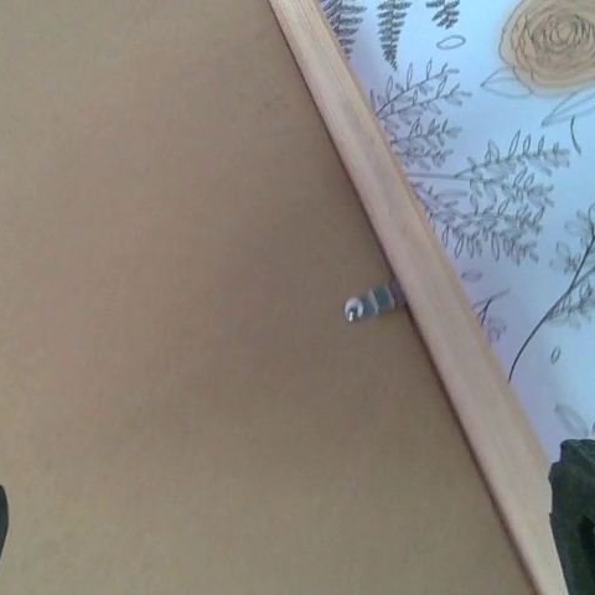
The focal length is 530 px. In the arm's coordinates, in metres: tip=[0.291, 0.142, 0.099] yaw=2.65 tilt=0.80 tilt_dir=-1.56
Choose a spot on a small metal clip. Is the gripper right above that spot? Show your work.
Small metal clip: at (386, 298)
Where the gripper would land: (370, 466)
Gap right in the image ~ 0.008 m
Gap up in the image ~ 0.052 m
Image right, in the arm's axes = (cos(yaw), sin(yaw)) = (cos(2.65), sin(2.65)) = (-0.882, 0.472)
Image up, in the arm's axes = (-sin(yaw), cos(yaw)) = (-0.472, -0.882)
Move = gap right * image right + gap up * image up = 0.008 * (-0.882, 0.472) + 0.052 * (-0.472, -0.882) = (-0.032, -0.042) m
Target = tip + move = (0.291, 0.142) + (-0.032, -0.042) = (0.259, 0.100) m
Distance to move = sqrt((-0.032)**2 + (-0.042)**2) = 0.053 m
Lined up (within 0.02 m)? 0.053 >= 0.02, so no
